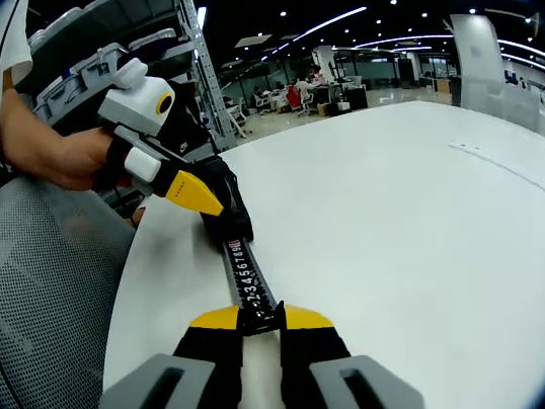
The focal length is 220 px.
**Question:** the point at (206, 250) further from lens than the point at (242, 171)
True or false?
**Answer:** False

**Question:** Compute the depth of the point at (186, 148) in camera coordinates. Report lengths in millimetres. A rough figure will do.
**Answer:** About 1013 mm

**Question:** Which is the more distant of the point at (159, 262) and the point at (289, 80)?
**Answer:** The point at (289, 80)

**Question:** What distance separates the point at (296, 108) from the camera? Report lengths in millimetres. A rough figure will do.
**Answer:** About 4932 mm

